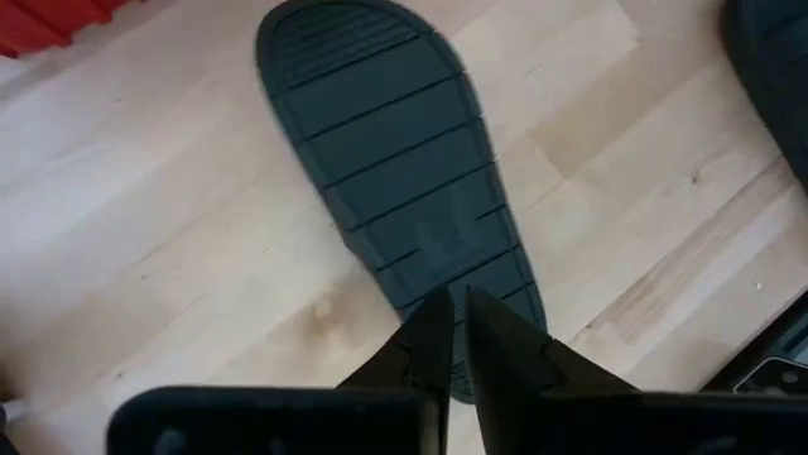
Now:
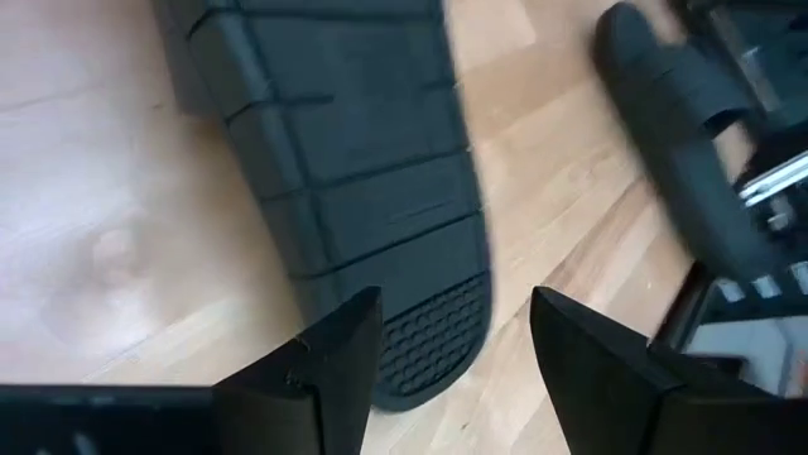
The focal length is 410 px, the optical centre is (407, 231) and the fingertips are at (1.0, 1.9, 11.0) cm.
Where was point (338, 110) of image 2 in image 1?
[422, 254]
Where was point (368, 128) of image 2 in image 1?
[440, 257]
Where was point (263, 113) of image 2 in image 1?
[382, 271]
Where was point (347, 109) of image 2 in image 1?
[428, 250]
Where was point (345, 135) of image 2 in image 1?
[427, 267]
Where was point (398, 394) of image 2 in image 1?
[468, 394]
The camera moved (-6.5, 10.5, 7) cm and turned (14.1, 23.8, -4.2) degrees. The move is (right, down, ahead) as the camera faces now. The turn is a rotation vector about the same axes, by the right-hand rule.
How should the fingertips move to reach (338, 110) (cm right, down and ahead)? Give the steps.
Same point in image 1: (422, 254)
Lens distortion: small
With the camera's turn undone = (422, 254) rotated by (-14.1, -23.8, 4.2) degrees = (233, 361)
Disparity in y = 361 - 110 = 251 px
Pixels from centre = 361 - 231 = 130 px
Depth = (focal length * move down - pixels from centre * move ahead) / disparity = (410 * 10.5 - 130 * 7) / 251 = (4305 - 910) / 251 = 3395 / 251 = 13.5 cm
Right of the camera = (x - centre x) * depth / focal length = (338 - 407) * 13.5 / 410 = -2.3 cm
Down from the camera = (y - centre y) * depth / focal length = (110 - 231) * 13.5 / 410 = -4.0 cm
From the fingertips = (right, down, depth) - fingertips = (-2.3, -4.0, 13.5) - (1.0, 1.9, 11.0) = (-3.3, -5.9, 2.5) cm
Between the fingers? no
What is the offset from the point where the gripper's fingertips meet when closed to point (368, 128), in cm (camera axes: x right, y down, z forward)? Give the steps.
Same point in image 1: (440, 257)
Lens distortion: small
With the camera's turn undone = (440, 257) rotated by (-14.1, -23.8, 4.2) degrees = (254, 364)
Disparity in y = 364 - 128 = 236 px
Pixels from centre = 364 - 231 = 133 px
Depth = (focal length * move down - pixels from centre * move ahead) / disparity = (410 * 10.5 - 133 * 7) / 236 = (4305 - 931) / 236 = 3374 / 236 = 14.3 cm
Right of the camera = (x - centre x) * depth / focal length = (368 - 407) * 14.3 / 410 = -1.4 cm
Down from the camera = (y - centre y) * depth / focal length = (128 - 231) * 14.3 / 410 = -3.6 cm
From the fingertips = (right, down, depth) - fingertips = (-1.4, -3.6, 14.3) - (1.0, 1.9, 11.0) = (-2.4, -5.5, 3.3) cm
Between the fingers? no
